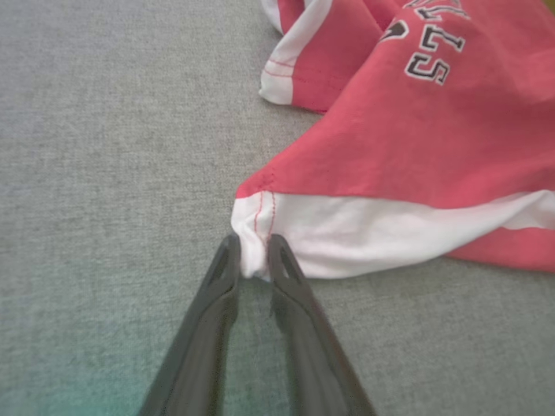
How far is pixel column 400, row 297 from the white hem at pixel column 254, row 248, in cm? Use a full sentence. The segment joining pixel column 400, row 297 and the white hem at pixel column 254, row 248 has a length of 6.1 cm.
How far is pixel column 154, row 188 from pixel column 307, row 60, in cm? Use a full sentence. The segment joining pixel column 154, row 188 and pixel column 307, row 60 has a length of 8.9 cm.
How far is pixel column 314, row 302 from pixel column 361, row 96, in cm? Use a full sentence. The segment joining pixel column 314, row 302 and pixel column 361, row 96 has a length of 7.5 cm.
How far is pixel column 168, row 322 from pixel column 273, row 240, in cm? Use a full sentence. The segment joining pixel column 168, row 322 and pixel column 273, row 240 has a length of 4.3 cm.
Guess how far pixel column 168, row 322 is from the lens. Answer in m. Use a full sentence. The distance from the camera to pixel column 168, row 322 is 0.085 m.
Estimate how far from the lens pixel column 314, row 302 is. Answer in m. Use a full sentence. Pixel column 314, row 302 lies at roughly 0.075 m from the camera.
